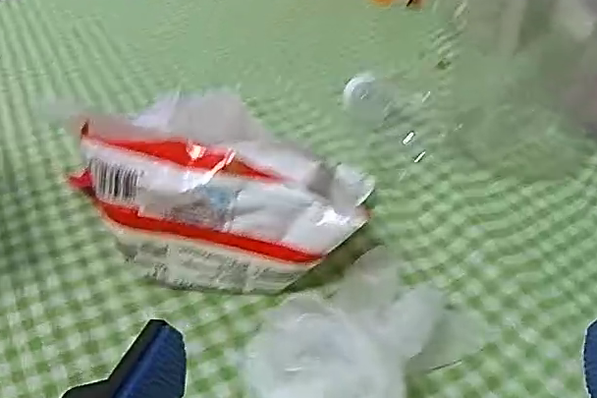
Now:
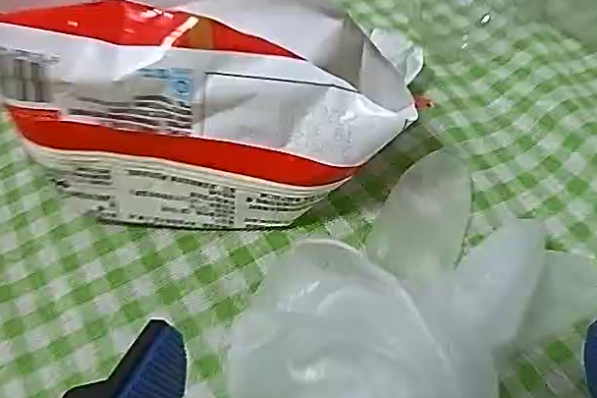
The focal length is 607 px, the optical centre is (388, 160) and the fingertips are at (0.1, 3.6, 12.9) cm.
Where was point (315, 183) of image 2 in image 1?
[299, 262]
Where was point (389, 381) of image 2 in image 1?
[343, 372]
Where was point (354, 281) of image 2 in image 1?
[320, 316]
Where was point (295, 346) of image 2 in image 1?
[281, 352]
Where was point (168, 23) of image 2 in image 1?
[214, 157]
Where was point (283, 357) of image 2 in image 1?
[273, 360]
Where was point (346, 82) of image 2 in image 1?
[321, 201]
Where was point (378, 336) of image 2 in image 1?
[336, 346]
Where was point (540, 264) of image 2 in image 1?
[439, 315]
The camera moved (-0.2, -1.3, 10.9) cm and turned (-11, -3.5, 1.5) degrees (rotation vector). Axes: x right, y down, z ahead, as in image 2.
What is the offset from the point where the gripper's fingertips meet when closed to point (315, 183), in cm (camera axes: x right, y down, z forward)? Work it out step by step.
Same point in image 1: (299, 262)
Lens distortion: small
With the camera's turn undone = (299, 262) rotated by (11, 3.5, -1.5) degrees = (339, 146)
Disparity in y = 146 - 183 = -37 px
Pixels from centre = 146 - 160 = -14 px
Depth = (focal length · move down - pixels from centre · move ahead) / disparity = (607 · (-1.3) - (-14) · 10.9) / (-37) = (-789.1 - (-152.6)) / (-37) = -636.5 / (-37) = 17.2 cm
Right of the camera = (x - centre x) · depth / focal length = (315 - 388) · 17.2 / 607 = -2.1 cm
Down from the camera = (y - centre y) · depth / focal length = (183 - 160) · 17.2 / 607 = 0.7 cm
From the fingertips = (right, down, depth) - fingertips = (-2.1, 0.7, 17.2) - (0.1, 3.6, 12.9) = (-2.2, -2.9, 4.3) cm
Between the fingers? no
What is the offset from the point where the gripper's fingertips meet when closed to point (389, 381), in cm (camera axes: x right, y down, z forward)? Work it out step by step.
Same point in image 1: (343, 372)
Lens distortion: small
With the camera's turn undone = (343, 372) rotated by (11, 3.5, -1.5) degrees = (385, 248)
Disparity in y = 248 - 381 = -133 px
Pixels from centre = 248 - 160 = 88 px
Depth = (focal length · move down - pixels from centre · move ahead) / disparity = (607 · (-1.3) - 88 · 10.9) / (-133) = (-789.1 - 959.2) / (-133) = -1748.3 / (-133) = 13.1 cm
Right of the camera ≈ 0.0 cm
Down from the camera ≈ 5.0 cm
From the fingertips = (right, down, depth) - fingertips = (0.0, 5.0, 13.1) - (0.1, 3.6, 12.9) = (-0.1, 1.4, 0.2) cm
Between the fingers? maybe
